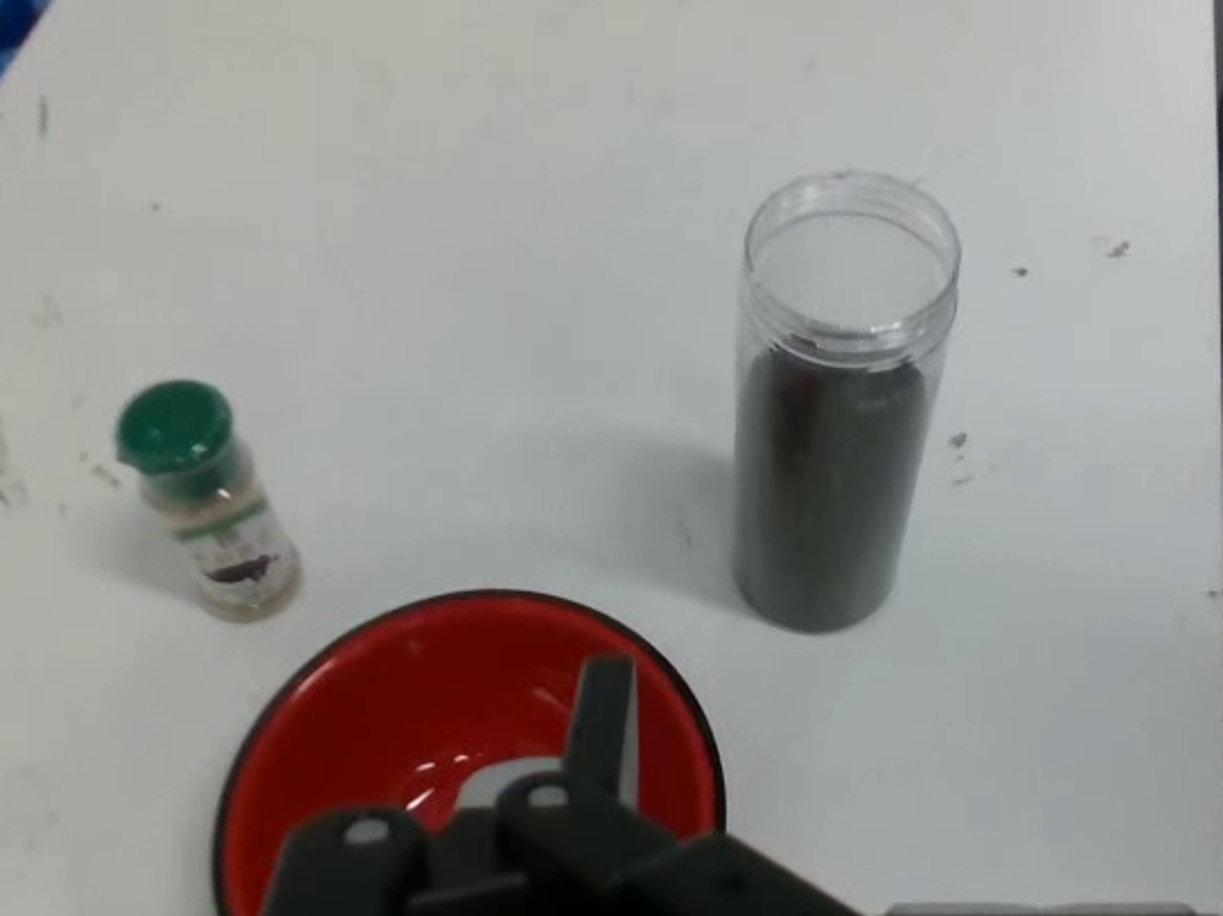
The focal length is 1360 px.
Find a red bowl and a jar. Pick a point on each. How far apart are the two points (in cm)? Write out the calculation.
Red bowl: pixel (450, 687), depth ≈ 46.8 cm
Jar: pixel (851, 253), depth ≈ 39.4 cm
Gap in the image plane ≈ 18.6 cm
Depth gap = 46.8 - 39.4 = 7.4 cm
Distance = √(gap in the image plane² + depth gap²) = √(18.6² + 7.4²) = 20.0 cm
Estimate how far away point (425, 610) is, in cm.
45.5
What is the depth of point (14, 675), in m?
0.512
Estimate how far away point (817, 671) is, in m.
0.510
